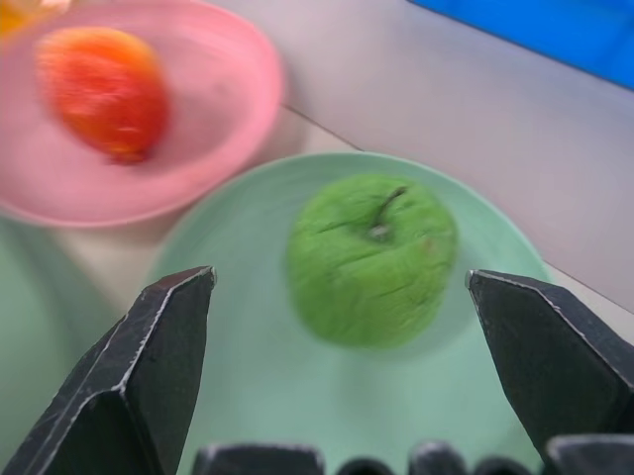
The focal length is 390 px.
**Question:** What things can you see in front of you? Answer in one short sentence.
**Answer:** I can see a green apple-like fruit on a pale green plate, a red-orange fruit on a pink plate, and part of a blue object.

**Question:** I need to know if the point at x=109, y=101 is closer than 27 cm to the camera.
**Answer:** yes

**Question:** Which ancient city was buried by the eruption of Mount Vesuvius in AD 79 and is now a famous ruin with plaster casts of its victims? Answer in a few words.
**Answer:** Pompeii

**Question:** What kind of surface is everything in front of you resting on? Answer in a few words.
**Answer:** A pale, light-coloured surface

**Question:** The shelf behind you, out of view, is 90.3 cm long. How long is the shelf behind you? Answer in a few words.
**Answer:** 90.3 cm

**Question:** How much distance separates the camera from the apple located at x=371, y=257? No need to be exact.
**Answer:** 14 cm

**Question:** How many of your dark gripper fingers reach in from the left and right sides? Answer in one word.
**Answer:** Two

